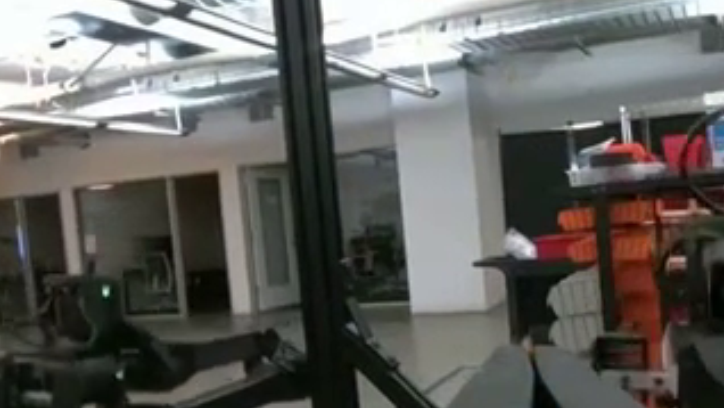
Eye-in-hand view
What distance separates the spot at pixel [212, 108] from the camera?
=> 554 cm.
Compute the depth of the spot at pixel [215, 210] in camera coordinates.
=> 553 cm.
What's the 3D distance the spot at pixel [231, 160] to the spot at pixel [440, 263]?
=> 171 cm.
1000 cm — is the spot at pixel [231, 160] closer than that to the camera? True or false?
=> True.
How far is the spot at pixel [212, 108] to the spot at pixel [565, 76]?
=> 256 cm.
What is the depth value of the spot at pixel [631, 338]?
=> 45 cm.
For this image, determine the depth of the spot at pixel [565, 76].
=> 514 cm.
